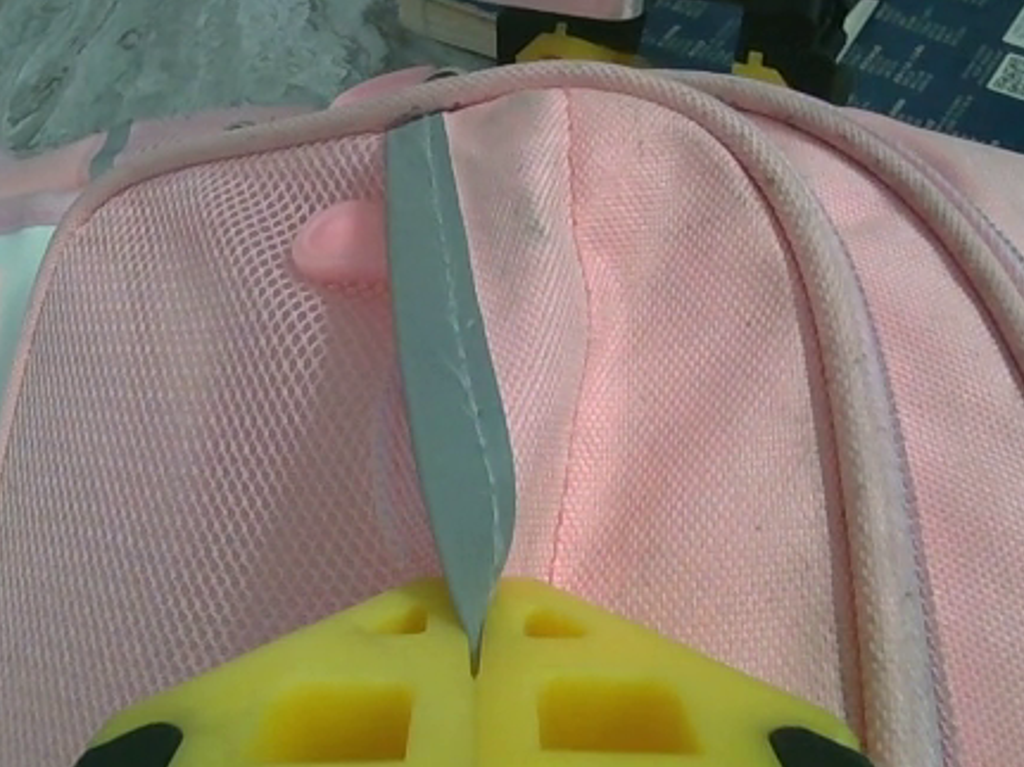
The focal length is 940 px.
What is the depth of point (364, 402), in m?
0.125
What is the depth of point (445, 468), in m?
0.098
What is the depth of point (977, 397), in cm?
12.9
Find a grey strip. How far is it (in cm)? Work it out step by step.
Position in the image: (450, 343)
Edge pixels: (407, 399), (498, 381)
Size in the image = √((498 − 407)² + (399 − 381)²) = 93 px
Physical size ≈ 1.0 cm
Depth = focal length × physical size ÷ size in the image = 940 × 1.0 ÷ 93 = 10.1 cm
